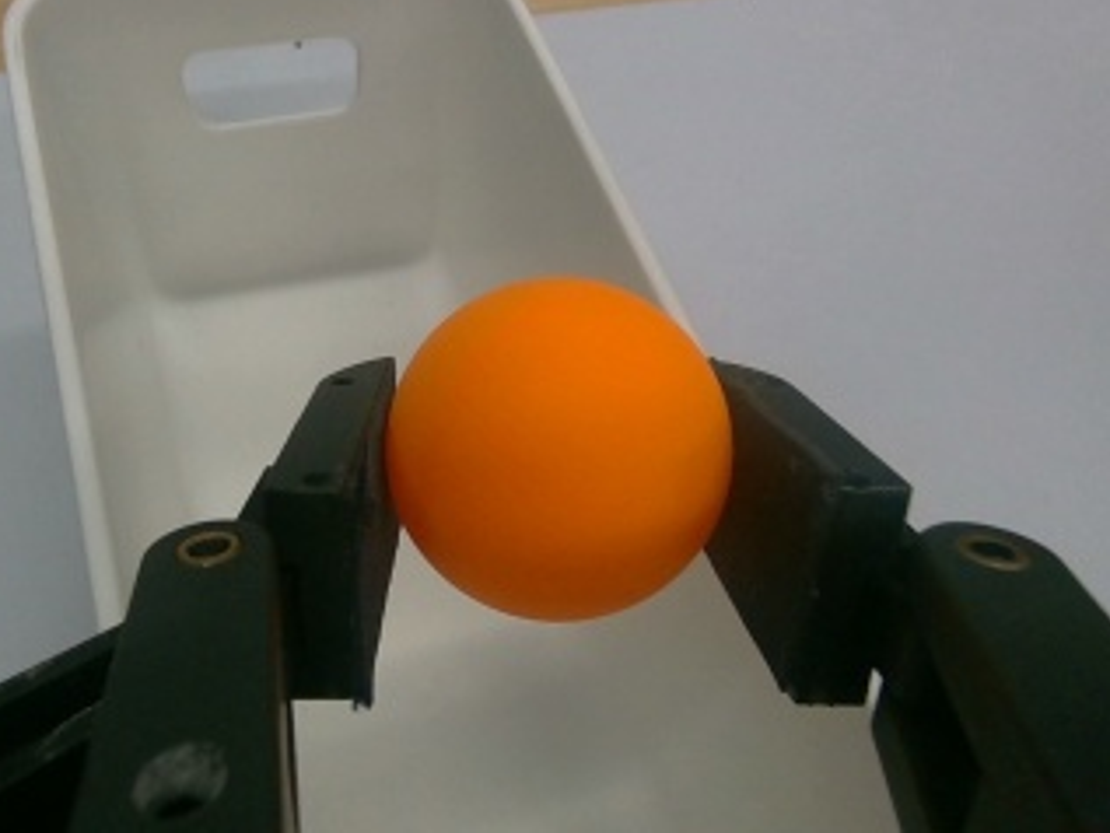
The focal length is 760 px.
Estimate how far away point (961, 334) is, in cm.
26.1
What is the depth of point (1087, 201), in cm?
30.0
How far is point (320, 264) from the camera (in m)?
0.226
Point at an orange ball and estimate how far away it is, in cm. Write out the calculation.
Position in the image: (558, 425)
Endpoints: (386, 448), (730, 448)
Span in the image = 730 - 386 = 344 px
Physical span: about 4.0 cm
Distance from the camera = focal length * physical span / span in the image = 760 * 4.0 / 344 = 8.8 cm
